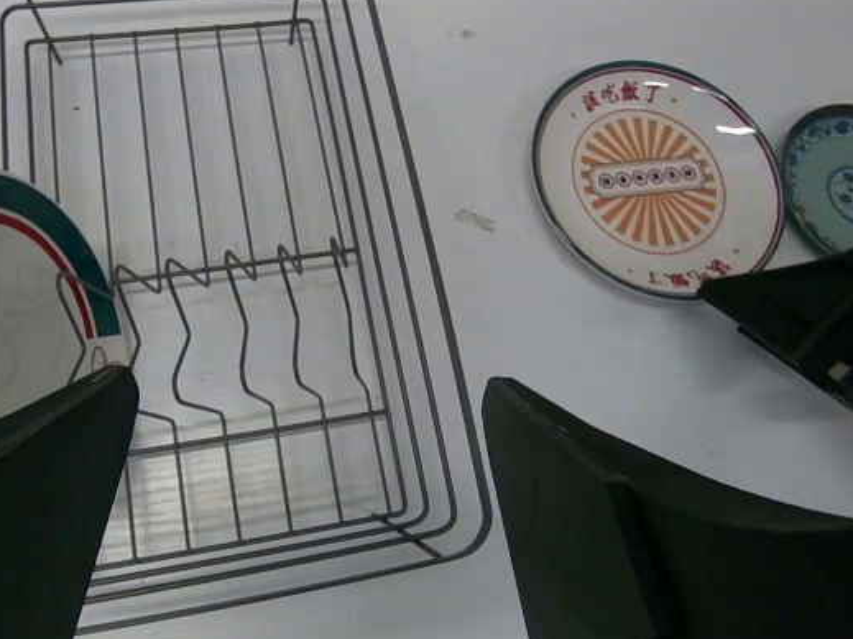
how far is the dish rack at (179, 76) in front of gripper along the direction its pointing
Answer in a sentence. Depth-wise, along the approach, the dish rack at (179, 76) lies in front of the fingers by 36.2 cm.
In which lateral direction, left or right, does the dish rack at (179, 76) sit relative to the gripper? Answer in a sentence. To center on the dish rack at (179, 76), the arm must translate left.
